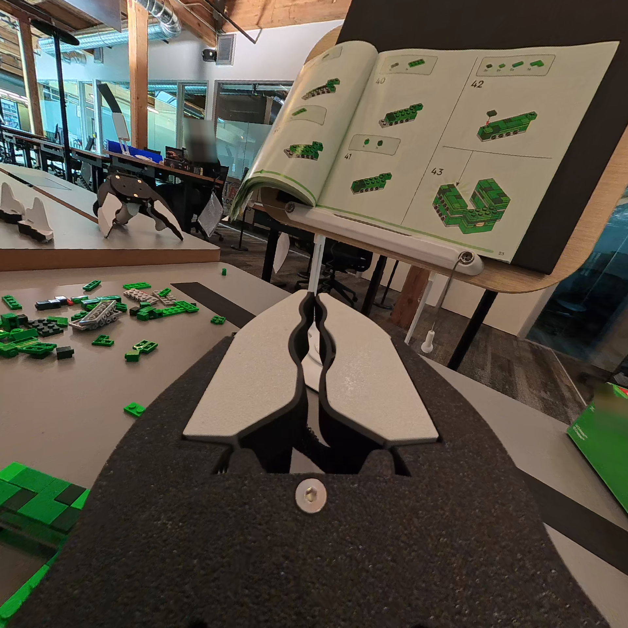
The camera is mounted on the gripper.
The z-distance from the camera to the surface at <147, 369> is 25 centimetres.
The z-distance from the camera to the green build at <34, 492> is 12 centimetres.
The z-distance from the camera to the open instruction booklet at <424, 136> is 25 centimetres.
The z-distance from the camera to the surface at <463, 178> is 23 centimetres.
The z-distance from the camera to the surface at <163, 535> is 4 centimetres.
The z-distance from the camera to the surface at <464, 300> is 334 centimetres.
